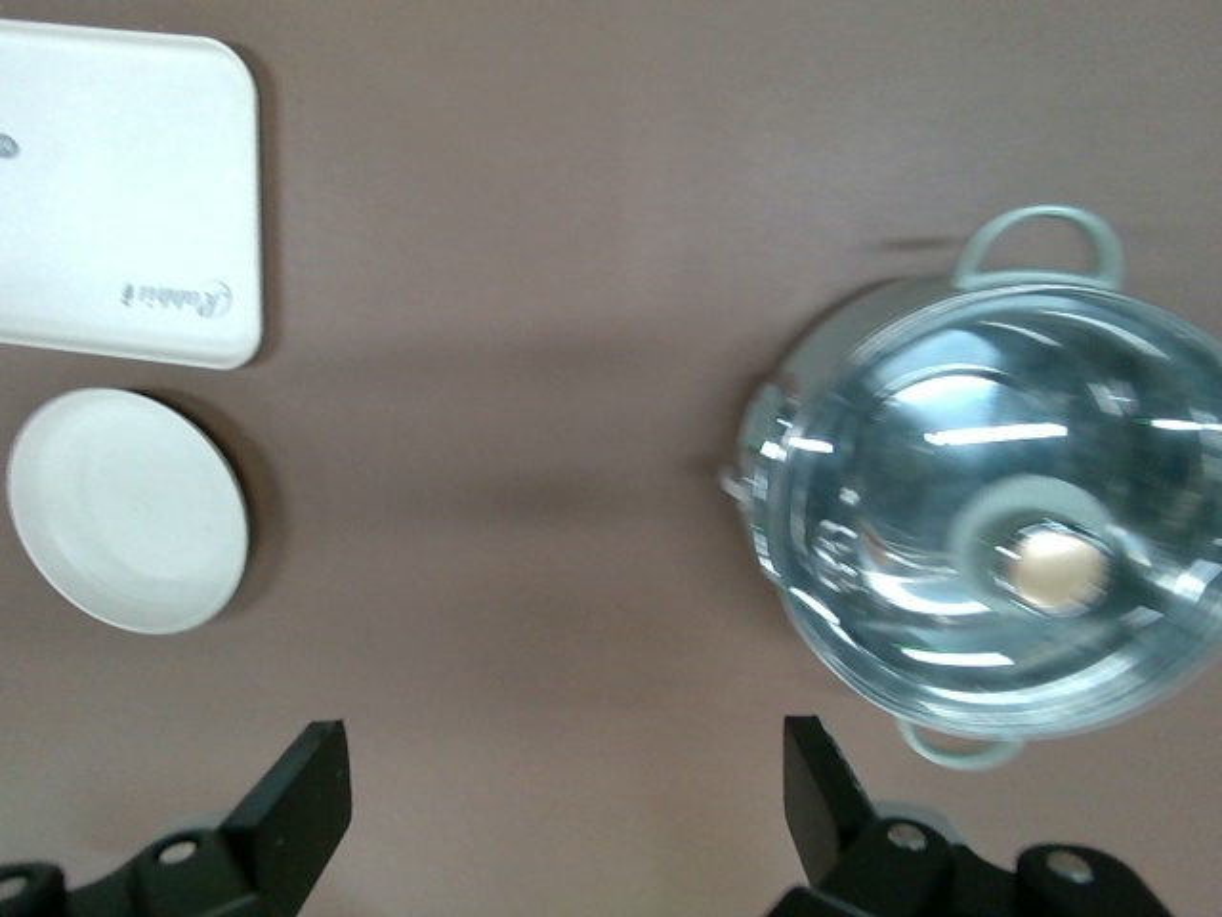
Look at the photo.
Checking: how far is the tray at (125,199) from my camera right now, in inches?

20.7 in

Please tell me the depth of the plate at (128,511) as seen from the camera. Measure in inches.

23.3 in

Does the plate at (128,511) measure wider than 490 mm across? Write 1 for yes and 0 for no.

0

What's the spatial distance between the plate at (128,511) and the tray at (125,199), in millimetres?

241 mm

